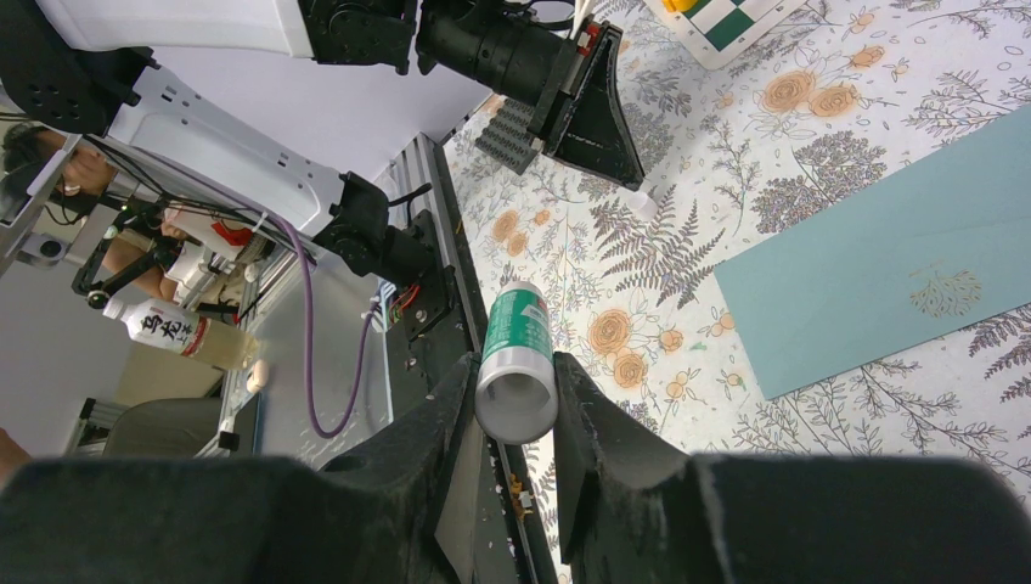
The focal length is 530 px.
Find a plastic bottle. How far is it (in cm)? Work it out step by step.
Position in the image: (165, 327)
Opposite edges: (173, 350), (186, 310)
Size in the image = √((186 − 173)² + (350 − 310)²) = 42 px
Real size ≈ 7.0 cm
Depth = focal length × real size / size in the image = 530 × 7.0 / 42 = 88.3 cm
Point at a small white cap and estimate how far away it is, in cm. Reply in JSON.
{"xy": [112, 310], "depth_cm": 82.1}
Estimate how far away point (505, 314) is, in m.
0.152
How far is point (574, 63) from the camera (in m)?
0.372
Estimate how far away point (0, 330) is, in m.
1.870
